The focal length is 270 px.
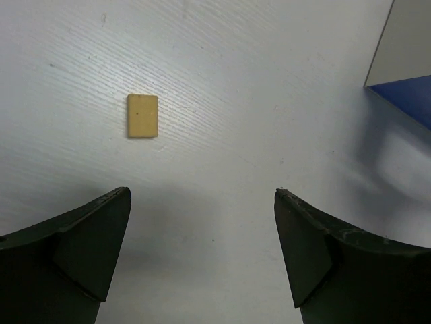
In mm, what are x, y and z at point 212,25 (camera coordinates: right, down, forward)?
(1, -120, 228)

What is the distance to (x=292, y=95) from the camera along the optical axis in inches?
10.49

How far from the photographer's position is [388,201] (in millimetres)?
338

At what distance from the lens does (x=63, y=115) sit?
193mm

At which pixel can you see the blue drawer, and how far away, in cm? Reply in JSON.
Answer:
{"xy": [404, 94], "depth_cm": 28.7}

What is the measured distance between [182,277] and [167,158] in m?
0.11

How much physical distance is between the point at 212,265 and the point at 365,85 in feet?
0.86

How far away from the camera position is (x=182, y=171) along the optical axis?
23.1 cm

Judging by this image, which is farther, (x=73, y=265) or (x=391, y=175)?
(x=391, y=175)

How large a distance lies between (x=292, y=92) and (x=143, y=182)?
17.0cm

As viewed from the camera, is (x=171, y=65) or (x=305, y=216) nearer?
(x=305, y=216)

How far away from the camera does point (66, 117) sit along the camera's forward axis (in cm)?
19.4

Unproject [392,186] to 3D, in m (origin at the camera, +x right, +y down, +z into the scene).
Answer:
(0.235, 0.028, 0.338)

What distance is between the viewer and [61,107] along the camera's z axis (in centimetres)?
19.2

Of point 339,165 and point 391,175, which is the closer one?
point 339,165

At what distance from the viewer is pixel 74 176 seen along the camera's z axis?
0.656 feet

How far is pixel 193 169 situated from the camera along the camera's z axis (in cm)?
23.5

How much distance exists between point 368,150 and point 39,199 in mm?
342
